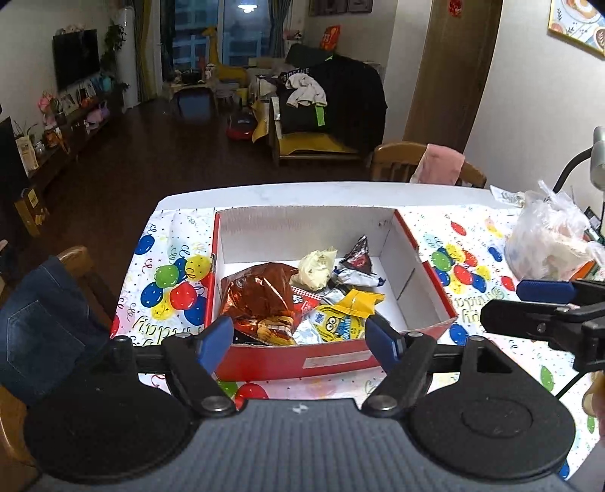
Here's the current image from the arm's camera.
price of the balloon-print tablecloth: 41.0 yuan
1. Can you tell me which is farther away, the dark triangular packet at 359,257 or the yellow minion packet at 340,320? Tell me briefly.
the dark triangular packet
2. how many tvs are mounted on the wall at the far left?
just one
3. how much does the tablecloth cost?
the tablecloth costs 41.0 yuan.
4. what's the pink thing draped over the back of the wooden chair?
a piece of cloth
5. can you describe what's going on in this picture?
a robot gripper is facing a dining table in a home, where an open box holds a pile of crumpled wrappers and bags. behind the table there's a dark-floored living room with a tv on the left wall and a seat draped in dark fabric.
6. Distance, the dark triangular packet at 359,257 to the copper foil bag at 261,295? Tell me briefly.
Roughly 0.197 metres in a straight line.
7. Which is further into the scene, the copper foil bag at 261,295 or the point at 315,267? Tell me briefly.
That would be the point at 315,267.
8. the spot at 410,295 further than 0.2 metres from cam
yes
